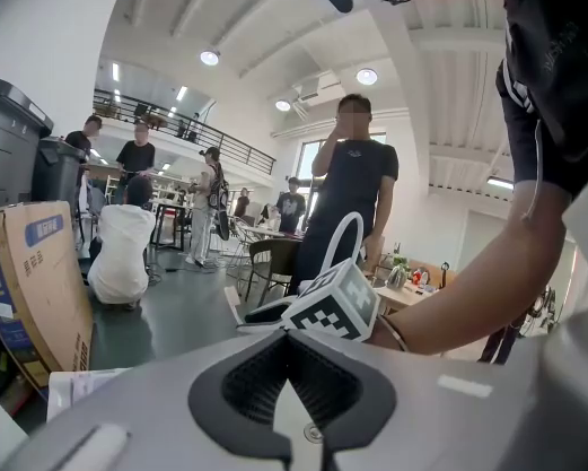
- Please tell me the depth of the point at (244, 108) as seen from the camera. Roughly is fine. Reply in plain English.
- Estimated at 5.5 m.
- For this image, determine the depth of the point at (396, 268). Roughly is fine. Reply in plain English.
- It's about 1.4 m away.
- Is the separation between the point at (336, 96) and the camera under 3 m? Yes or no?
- No
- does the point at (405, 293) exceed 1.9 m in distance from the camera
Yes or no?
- No
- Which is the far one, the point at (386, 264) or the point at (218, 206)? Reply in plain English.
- The point at (386, 264), I'd say.
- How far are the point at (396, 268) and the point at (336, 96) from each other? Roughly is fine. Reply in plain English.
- 5.7 m
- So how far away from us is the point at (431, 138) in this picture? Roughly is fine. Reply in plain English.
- 2.2 m, roughly.
